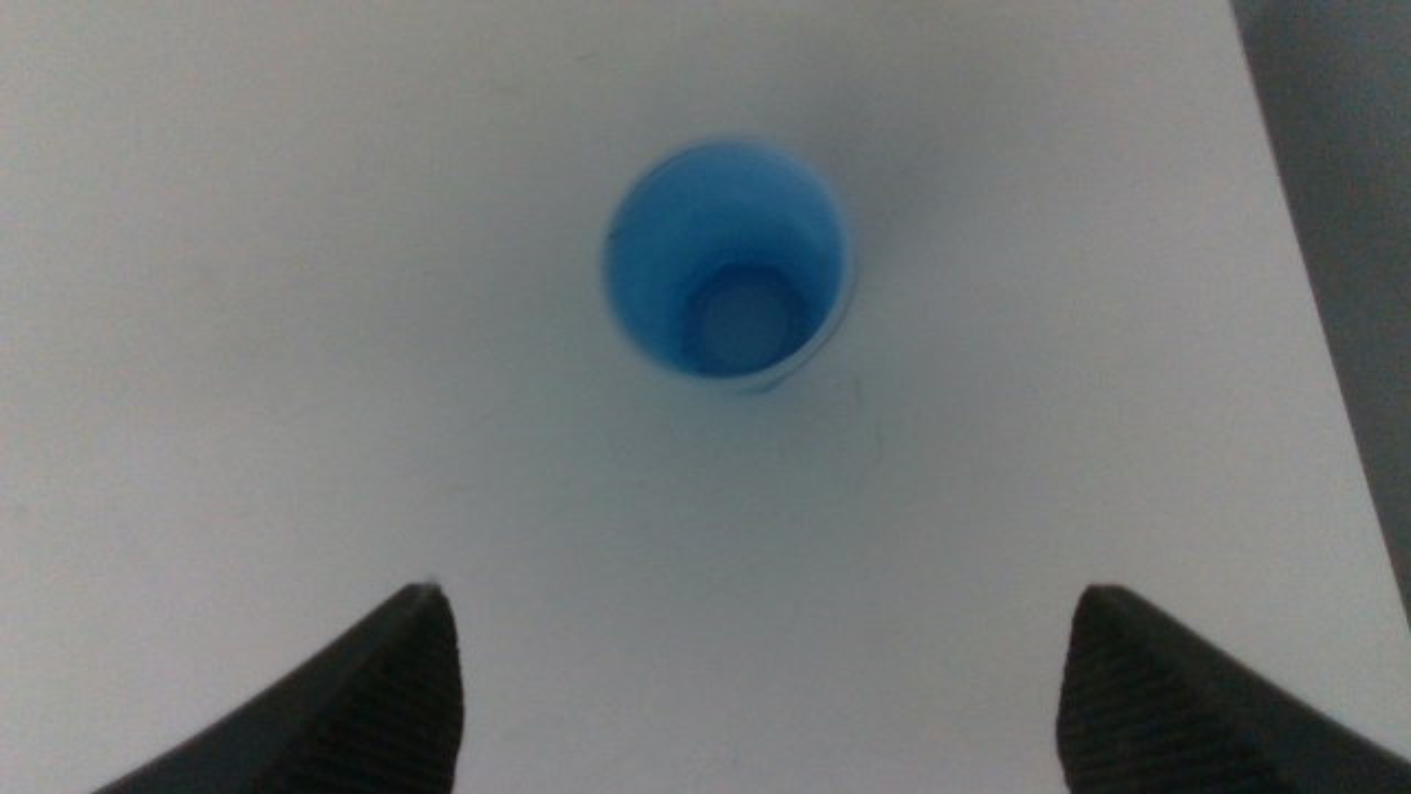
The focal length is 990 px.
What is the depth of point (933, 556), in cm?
32.3
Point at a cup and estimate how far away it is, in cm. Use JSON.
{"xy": [728, 263], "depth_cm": 34.2}
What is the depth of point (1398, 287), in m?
0.519
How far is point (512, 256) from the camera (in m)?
0.363
